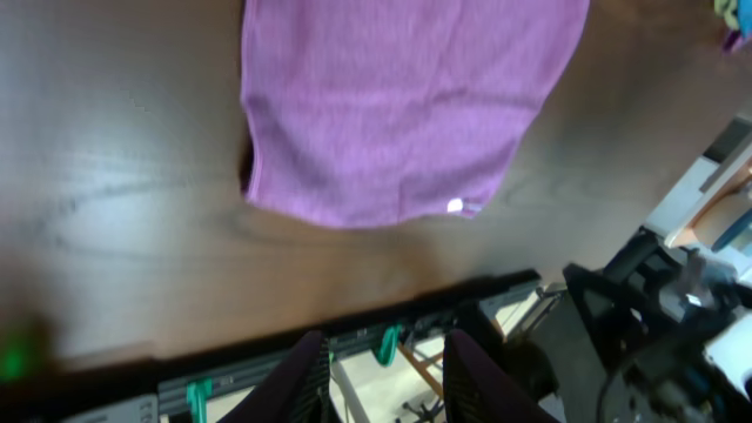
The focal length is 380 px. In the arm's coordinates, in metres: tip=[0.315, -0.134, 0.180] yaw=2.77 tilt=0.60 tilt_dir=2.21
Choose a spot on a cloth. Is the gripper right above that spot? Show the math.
Cloth: at (395, 88)
Spot straight below the gripper: (208, 67)
Gap right in the image ≈ 0.125 m
Gap up in the image ≈ -0.040 m
Image right, in the arm's axes = (cos(yaw), sin(yaw)) = (cos(2.77), sin(2.77)) = (-0.932, 0.363)
Image up, in the arm's axes = (-sin(yaw), cos(yaw)) = (-0.363, -0.932)
Move = gap right × image right + gap up × image up = 0.125 × (-0.932, 0.363) + (-0.040) × (-0.363, -0.932) = (-0.102, 0.083) m
Target = tip + move = (0.315, -0.134) + (-0.102, 0.083) = (0.213, -0.051) m
Distance to move = √((-0.102)² + 0.083²) = 0.132 m
Lined up (within 0.02 m)? 0.132 ≥ 0.02, so no
